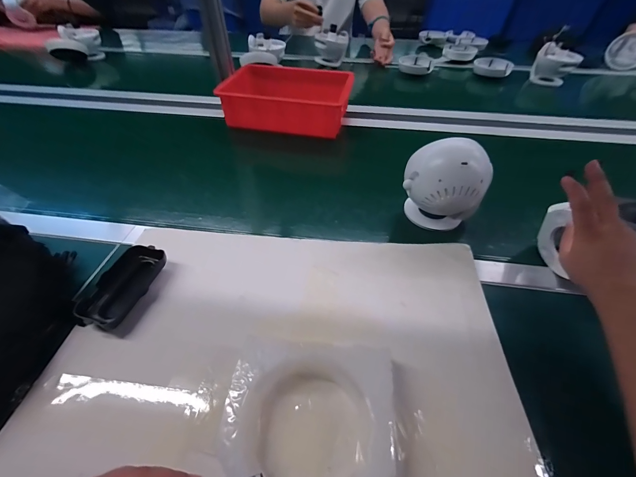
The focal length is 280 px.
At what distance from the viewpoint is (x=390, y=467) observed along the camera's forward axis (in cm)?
22.1

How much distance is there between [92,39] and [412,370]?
1.388 metres

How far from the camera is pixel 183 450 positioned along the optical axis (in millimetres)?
253

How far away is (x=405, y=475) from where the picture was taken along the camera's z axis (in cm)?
24.6

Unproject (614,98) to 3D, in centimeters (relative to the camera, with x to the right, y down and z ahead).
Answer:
(108.8, -51.3, 102.7)

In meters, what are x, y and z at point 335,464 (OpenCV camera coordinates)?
(0.016, 0.198, 0.245)

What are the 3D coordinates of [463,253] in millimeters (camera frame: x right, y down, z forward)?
(207, 21, 399)

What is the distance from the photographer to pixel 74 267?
383mm

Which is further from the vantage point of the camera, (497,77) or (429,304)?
(497,77)

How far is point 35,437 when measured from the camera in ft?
0.868

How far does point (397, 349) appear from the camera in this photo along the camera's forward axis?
314mm

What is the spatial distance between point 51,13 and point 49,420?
69.15 inches

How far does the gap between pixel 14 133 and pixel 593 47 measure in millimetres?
2195

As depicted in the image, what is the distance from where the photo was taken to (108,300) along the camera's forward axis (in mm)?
343

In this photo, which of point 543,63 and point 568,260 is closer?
point 568,260

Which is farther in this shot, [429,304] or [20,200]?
[20,200]

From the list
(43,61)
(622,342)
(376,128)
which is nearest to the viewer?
(622,342)

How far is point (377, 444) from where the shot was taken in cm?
23.2

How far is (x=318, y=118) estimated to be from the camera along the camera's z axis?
0.630 meters

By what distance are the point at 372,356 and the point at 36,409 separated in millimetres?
335

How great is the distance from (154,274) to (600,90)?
5.104 feet

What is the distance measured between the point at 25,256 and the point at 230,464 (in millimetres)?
376

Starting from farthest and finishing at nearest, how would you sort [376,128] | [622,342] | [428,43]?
[428,43] → [376,128] → [622,342]
